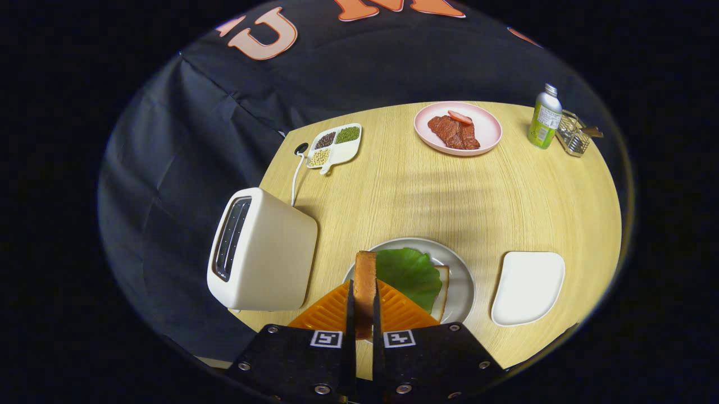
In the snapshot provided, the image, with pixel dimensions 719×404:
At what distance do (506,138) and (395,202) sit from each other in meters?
0.328

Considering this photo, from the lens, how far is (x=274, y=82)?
1.832ft

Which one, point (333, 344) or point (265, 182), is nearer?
point (333, 344)

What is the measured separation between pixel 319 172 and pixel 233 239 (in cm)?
29.6

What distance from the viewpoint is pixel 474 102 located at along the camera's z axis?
391 mm

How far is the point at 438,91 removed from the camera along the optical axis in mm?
447

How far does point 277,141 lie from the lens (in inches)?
34.53

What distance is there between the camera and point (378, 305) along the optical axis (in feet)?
0.327

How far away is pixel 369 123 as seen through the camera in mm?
497

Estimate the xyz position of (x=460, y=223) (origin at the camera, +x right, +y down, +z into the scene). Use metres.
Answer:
(0.158, 0.026, 0.277)

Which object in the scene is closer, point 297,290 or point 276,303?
point 276,303

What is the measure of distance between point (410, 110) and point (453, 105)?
134mm

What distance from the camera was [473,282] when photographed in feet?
0.670

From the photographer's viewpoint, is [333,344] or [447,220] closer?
[333,344]

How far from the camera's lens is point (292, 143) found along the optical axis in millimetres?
619

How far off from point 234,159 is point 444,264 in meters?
1.010

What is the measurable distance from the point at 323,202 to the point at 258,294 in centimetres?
26.4

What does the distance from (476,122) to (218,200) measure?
1066 mm

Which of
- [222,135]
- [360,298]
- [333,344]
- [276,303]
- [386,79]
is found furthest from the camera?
[222,135]

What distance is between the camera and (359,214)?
1.178ft

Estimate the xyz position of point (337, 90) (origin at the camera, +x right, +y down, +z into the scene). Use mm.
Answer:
(-108, -536, 574)

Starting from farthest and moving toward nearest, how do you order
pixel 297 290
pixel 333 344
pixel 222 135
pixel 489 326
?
pixel 222 135, pixel 297 290, pixel 489 326, pixel 333 344

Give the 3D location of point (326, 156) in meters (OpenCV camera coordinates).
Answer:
(-0.103, -0.163, 0.465)
